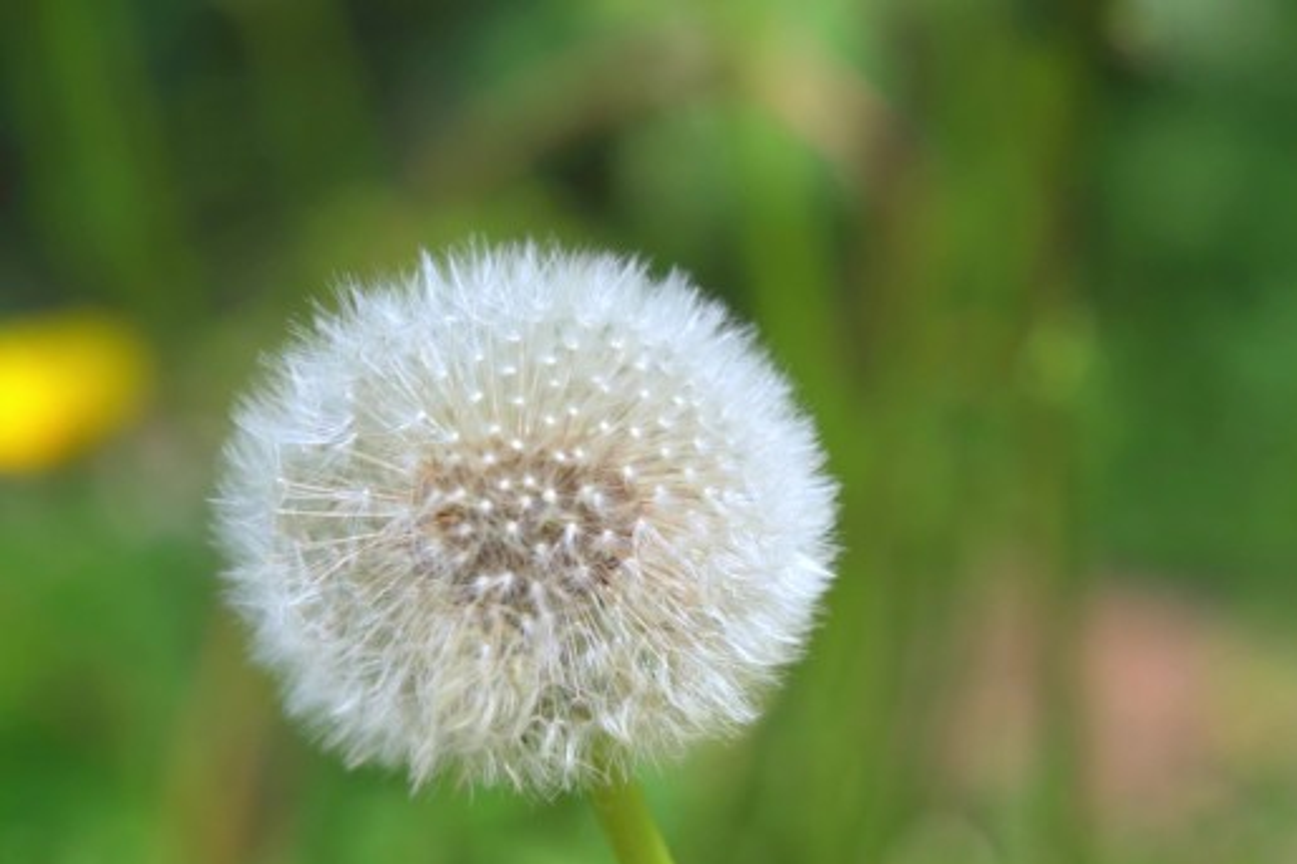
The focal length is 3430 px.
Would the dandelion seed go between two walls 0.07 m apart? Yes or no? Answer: yes
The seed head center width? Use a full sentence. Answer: To grasp the seed head center, the gripper must open about 0.015 m.
